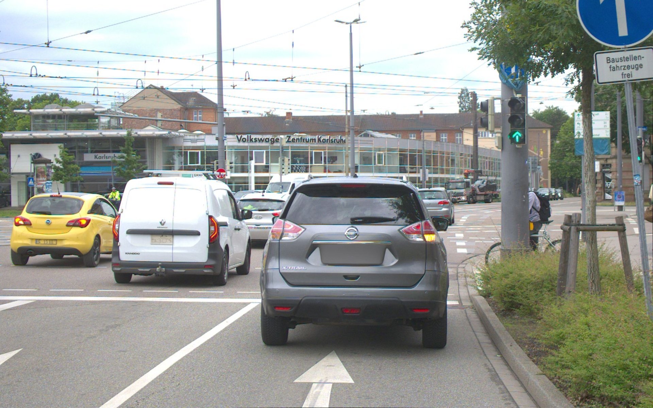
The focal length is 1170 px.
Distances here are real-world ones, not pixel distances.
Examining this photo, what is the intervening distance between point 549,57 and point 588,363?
158 inches

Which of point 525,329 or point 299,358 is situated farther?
point 525,329

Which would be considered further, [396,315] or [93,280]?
[93,280]

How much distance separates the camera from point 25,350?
36.2 ft

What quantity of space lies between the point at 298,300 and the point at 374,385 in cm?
147

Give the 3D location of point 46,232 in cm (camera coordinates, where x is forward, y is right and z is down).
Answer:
(2242, -535, 62)

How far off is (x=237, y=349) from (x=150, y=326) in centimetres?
215

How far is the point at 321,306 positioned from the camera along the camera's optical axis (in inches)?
409

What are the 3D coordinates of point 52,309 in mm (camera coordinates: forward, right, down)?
(14842, -3457, 1384)

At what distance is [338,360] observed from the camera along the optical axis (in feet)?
35.0

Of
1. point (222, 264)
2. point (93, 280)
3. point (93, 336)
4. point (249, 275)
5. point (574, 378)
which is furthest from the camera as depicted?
point (249, 275)

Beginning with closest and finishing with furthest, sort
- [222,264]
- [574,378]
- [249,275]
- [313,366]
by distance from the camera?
[574,378] → [313,366] → [222,264] → [249,275]

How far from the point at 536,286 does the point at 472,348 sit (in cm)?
238

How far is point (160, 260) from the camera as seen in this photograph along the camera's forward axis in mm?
18045

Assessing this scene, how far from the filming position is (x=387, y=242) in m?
10.4

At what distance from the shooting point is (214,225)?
18.1m

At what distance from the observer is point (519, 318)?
13.8 metres

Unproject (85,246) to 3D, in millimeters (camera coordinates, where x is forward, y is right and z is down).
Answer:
(22409, -4583, 896)

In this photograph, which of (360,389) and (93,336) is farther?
(93,336)

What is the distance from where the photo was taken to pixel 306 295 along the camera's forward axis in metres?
10.5

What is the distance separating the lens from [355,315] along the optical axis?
10.3 meters

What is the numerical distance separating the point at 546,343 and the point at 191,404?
4300 millimetres

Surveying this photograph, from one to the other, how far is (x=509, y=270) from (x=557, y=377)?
662cm
